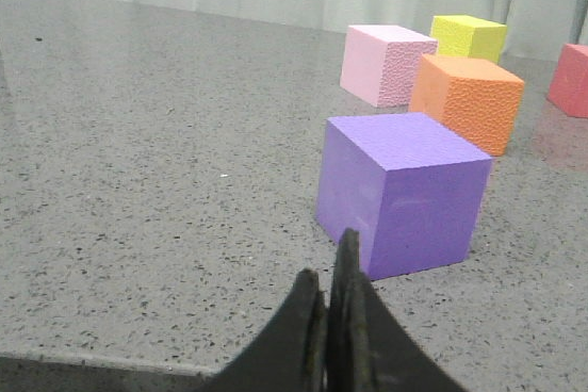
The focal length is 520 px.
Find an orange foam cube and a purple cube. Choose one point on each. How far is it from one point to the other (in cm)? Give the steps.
Orange foam cube: at (470, 94), depth ≈ 37.4 cm
Purple cube: at (404, 181), depth ≈ 22.5 cm
Gap across the image ≈ 9.3 cm
Depth gap = 37.4 − 22.5 = 14.9 cm
Total distance = √(gap across the image² + depth gap²) = √(9.3² + 14.9²) = 17.6 cm
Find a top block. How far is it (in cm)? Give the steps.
Pixel: (466, 35)
Edge pixels: (430, 31), (503, 42)
Size in pixels = √((503 − 430)² + (42 − 31)²) = 74 px
Actual size ≈ 8.5 cm
Distance = focal length × actual size / size in pixels = 520 × 8.5 / 74 = 59.7 cm
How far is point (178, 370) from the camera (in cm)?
18.6
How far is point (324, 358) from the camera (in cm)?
10.5
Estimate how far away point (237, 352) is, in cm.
19.6
